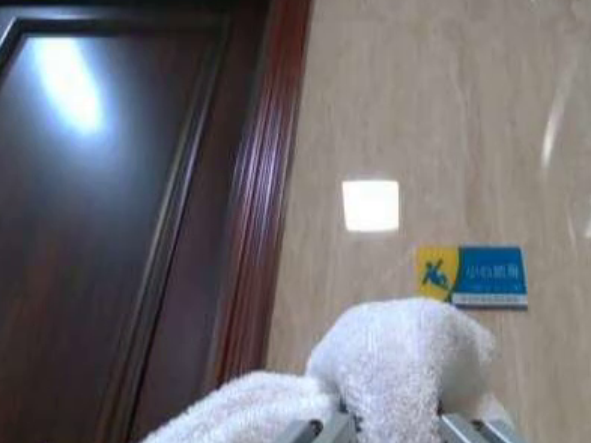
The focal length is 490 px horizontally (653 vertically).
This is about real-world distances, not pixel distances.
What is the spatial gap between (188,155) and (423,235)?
1.338 feet

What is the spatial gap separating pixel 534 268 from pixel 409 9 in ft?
1.240

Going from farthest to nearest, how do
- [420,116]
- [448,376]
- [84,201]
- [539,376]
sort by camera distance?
1. [84,201]
2. [420,116]
3. [539,376]
4. [448,376]

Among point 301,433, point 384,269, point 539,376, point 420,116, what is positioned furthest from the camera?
point 420,116

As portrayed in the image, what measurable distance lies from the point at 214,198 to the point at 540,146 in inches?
17.74

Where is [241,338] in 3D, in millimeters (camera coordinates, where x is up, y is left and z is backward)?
(-86, 50, -481)

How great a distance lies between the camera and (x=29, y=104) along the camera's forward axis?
2.931 ft

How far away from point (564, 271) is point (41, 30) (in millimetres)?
968

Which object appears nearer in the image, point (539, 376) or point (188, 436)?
point (188, 436)

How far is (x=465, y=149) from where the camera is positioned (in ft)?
1.892

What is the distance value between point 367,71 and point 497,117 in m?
0.182

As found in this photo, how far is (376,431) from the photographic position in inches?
6.78

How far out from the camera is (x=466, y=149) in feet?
1.890

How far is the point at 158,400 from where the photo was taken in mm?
589

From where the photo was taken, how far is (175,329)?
2.074 ft

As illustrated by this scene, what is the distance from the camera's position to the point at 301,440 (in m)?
0.150

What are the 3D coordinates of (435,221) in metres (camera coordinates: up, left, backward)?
(0.000, -0.159, -0.531)

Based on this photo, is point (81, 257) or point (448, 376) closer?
point (448, 376)

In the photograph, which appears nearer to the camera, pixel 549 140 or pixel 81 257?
pixel 549 140

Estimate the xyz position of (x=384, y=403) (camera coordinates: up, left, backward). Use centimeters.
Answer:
(-5.1, -3.4, -17.8)

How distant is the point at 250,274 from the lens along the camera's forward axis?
51.5cm

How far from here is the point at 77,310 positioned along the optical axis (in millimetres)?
671

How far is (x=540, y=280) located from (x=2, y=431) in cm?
62.2
